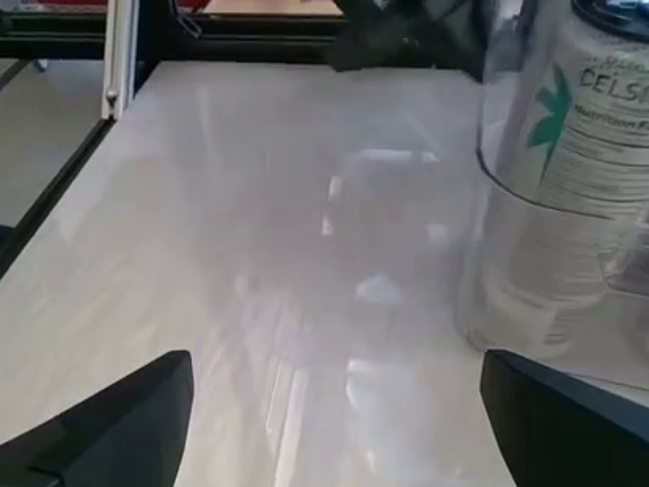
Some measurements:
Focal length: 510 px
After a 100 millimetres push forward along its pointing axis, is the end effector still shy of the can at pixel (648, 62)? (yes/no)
no
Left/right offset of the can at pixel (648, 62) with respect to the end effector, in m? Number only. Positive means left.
-0.094
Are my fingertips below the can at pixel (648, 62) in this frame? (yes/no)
yes
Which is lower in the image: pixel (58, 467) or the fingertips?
pixel (58, 467)
